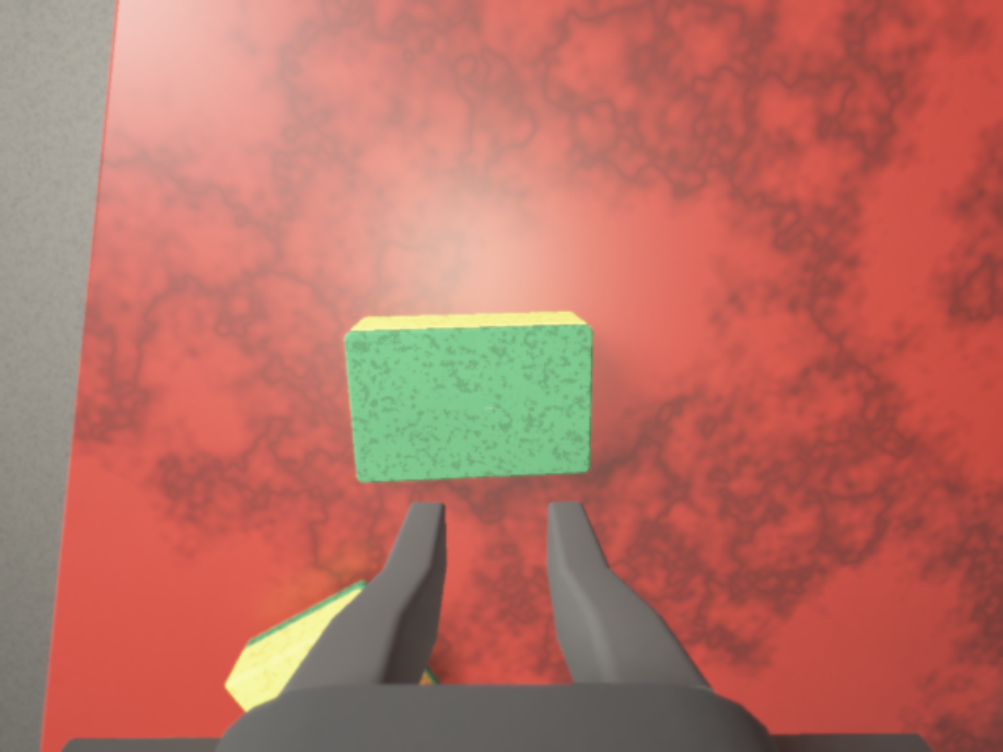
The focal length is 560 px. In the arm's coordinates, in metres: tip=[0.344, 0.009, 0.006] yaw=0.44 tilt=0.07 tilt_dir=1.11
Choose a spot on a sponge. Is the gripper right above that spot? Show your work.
Sponge: pixel (470, 395)
Spot straight below the gripper: (485, 433)
Gap right in the picture ~ -0.005 m
Gap up in the picture ~ 0.015 m
Picture right, in the arm's axes = (cos(yaw), sin(yaw)) = (cos(0.44), sin(0.44)) = (0.905, 0.426)
Picture up, in the arm's axes = (-sin(yaw), cos(yaw)) = (-0.426, 0.905)
Move = gap right * picture right + gap up * picture up = -0.005 * (0.905, 0.426) + 0.015 * (-0.426, 0.905) = (-0.011, 0.011) m
New position = tip + move = (0.344, 0.009) + (-0.011, 0.011) = (0.333, 0.020) m
Length of the move = sqrt((-0.011)**2 + 0.011**2) = 0.016 m
Lined up (within 0.02 m)? 0.016 < 0.02, so yes
